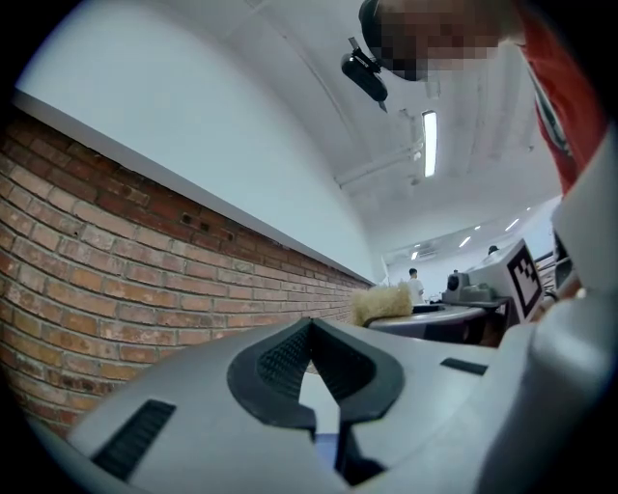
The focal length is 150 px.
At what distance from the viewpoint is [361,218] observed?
139.75 inches

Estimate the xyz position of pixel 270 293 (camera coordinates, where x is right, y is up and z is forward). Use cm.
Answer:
(-19.9, -24.1, 72.5)

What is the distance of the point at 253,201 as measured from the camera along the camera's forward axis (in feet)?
1.972

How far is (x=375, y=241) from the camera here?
344.6cm

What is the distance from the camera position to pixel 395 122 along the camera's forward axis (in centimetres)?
162.0

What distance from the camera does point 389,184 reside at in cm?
265.5

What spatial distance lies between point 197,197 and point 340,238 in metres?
1.312

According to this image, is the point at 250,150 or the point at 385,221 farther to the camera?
the point at 385,221

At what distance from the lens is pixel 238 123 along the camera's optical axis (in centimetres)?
61.1

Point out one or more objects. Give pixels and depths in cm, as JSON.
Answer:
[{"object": "sponge", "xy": [383, 303], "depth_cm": 11.4}]

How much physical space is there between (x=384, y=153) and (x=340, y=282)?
238.1cm

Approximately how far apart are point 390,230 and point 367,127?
2.348 m

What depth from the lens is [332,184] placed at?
1941 mm

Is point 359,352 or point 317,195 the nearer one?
point 359,352

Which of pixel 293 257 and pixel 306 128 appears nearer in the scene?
pixel 293 257

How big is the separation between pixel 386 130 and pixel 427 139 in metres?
0.651

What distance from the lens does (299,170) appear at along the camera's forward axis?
44.23 inches

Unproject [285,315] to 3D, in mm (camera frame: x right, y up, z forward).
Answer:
(-133, -379, 768)
